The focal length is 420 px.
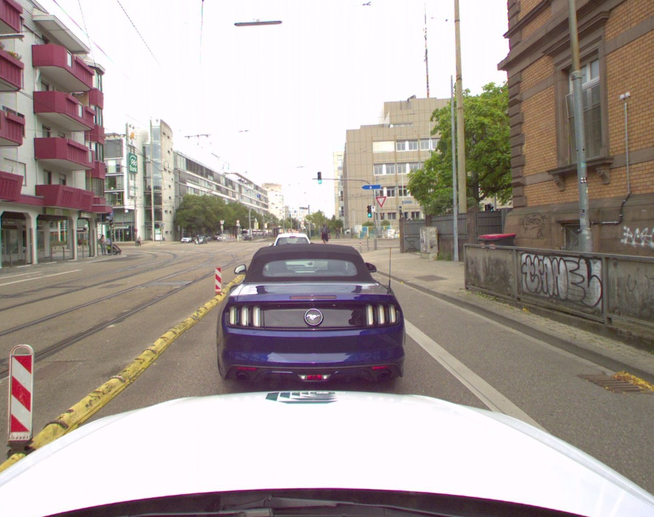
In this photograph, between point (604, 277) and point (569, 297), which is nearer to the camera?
point (604, 277)

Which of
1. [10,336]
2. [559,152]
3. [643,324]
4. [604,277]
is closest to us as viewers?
[643,324]

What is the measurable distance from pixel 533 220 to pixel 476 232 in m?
3.47

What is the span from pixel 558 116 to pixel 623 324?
6782 millimetres

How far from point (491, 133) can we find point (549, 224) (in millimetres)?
15339

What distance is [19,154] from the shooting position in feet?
72.7

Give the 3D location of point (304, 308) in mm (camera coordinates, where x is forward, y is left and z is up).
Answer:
(3659, 210, -413)

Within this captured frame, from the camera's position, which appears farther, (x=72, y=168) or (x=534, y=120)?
(x=72, y=168)

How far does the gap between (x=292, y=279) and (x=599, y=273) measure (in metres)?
4.17

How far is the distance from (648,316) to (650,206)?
13.3 ft

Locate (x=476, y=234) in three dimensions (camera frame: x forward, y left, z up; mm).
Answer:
(15137, -5106, 848)

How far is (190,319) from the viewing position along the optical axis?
710 cm

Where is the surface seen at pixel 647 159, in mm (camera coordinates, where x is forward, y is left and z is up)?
(8355, -5954, 1868)

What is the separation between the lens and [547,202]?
1140cm

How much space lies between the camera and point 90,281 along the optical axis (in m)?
14.2

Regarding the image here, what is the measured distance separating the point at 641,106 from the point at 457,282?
202 inches

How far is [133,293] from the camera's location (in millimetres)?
10991

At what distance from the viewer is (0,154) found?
20397mm

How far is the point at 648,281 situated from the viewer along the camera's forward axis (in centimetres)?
510

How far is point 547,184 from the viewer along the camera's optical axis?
11.4 metres

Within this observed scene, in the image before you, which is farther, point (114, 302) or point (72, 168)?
point (72, 168)

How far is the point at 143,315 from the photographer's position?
7.79 meters

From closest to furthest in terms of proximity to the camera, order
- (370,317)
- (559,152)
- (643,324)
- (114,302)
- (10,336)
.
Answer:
(370,317)
(643,324)
(10,336)
(114,302)
(559,152)
